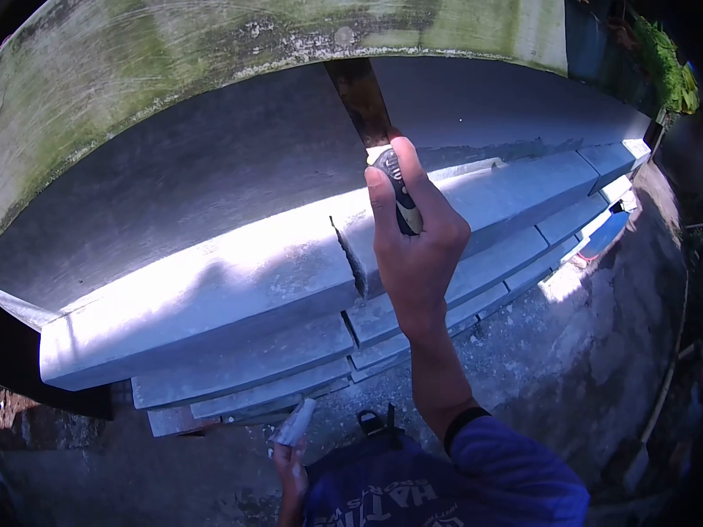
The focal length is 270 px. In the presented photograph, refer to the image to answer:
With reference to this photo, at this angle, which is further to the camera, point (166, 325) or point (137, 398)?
point (137, 398)

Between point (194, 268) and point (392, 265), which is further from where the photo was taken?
point (194, 268)

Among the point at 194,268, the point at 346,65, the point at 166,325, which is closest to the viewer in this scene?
the point at 346,65

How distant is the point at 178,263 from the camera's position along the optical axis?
10.66 inches

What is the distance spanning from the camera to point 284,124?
7.67 inches

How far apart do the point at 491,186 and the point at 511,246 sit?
0.339 metres

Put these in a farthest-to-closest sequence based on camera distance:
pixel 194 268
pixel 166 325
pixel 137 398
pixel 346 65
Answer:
pixel 137 398
pixel 194 268
pixel 166 325
pixel 346 65

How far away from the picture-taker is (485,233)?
31.4 cm

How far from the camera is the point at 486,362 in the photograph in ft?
4.732

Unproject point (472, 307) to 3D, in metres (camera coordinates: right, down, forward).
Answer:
(0.389, 0.138, 0.793)

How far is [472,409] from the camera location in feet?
0.938

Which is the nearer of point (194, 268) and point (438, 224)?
point (438, 224)

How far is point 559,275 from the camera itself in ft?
5.494

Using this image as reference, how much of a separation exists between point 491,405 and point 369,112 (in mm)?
1672

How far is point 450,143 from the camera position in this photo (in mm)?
289

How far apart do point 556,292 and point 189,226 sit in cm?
226.2

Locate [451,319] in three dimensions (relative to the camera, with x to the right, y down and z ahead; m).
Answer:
(0.317, 0.173, 0.794)

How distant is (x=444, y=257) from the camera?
193 mm

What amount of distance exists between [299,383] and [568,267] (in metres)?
2.295

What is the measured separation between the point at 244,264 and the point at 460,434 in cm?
33.1

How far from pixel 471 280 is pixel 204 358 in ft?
1.954

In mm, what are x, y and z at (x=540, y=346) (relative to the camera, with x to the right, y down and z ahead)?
(1294, 553, 1439)

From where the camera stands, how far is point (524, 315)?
1566 millimetres
